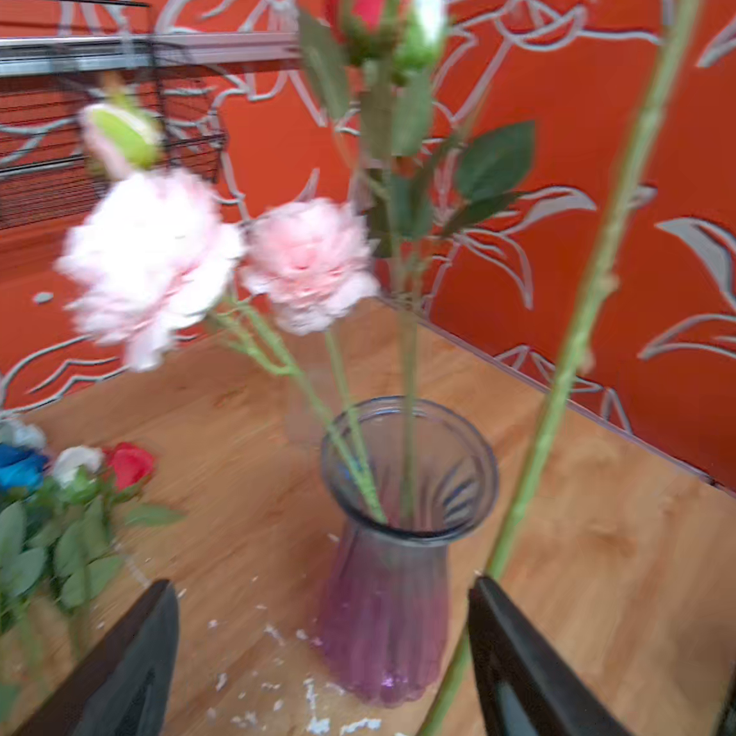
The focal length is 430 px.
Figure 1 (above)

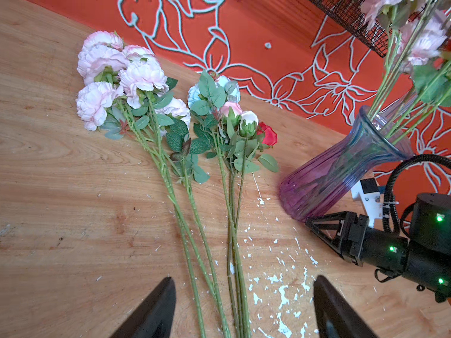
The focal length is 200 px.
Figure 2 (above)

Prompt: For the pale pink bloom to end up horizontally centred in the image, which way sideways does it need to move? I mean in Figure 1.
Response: right

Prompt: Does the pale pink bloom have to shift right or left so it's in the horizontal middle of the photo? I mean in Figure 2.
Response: right

